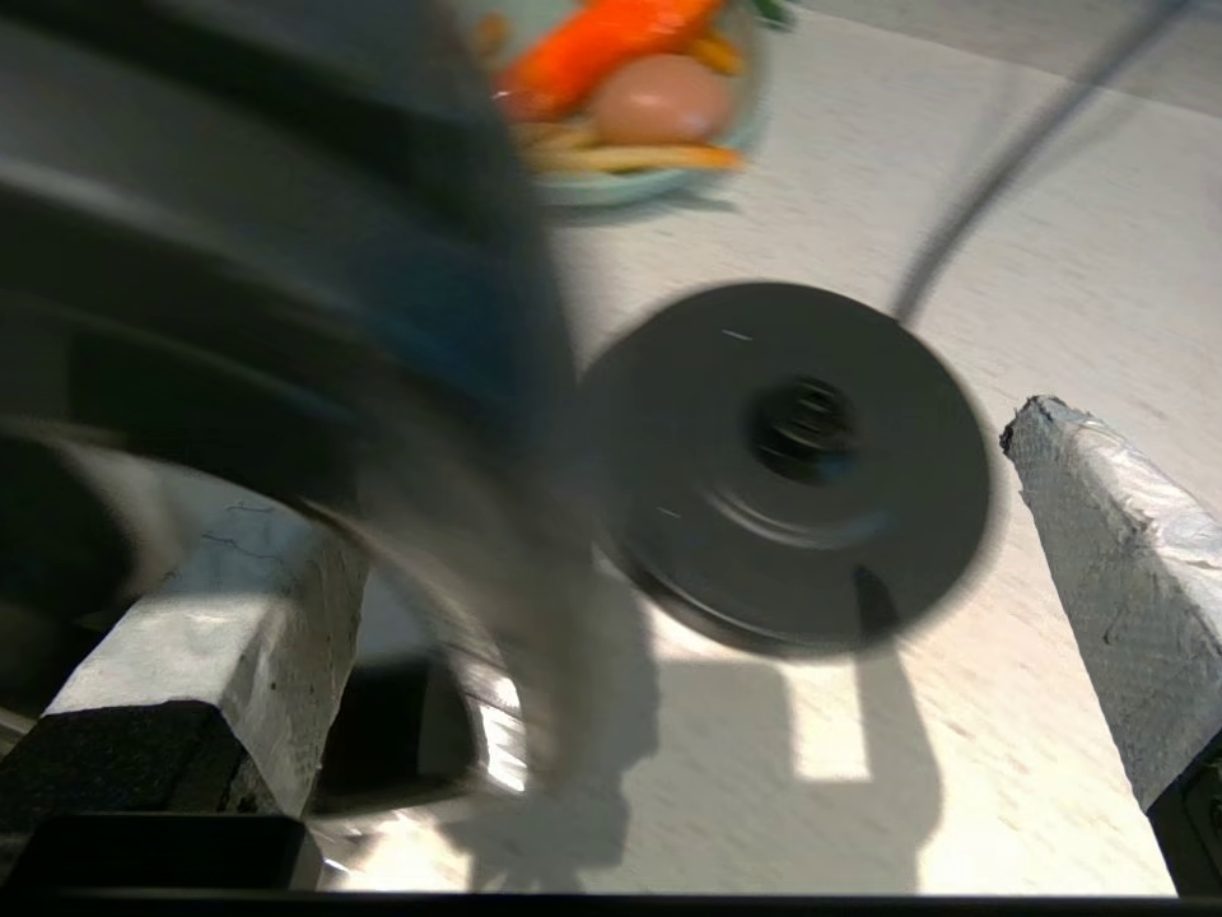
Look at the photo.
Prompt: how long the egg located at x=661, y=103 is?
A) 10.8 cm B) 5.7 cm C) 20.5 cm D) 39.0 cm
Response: B

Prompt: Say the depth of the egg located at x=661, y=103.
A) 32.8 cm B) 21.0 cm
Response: A

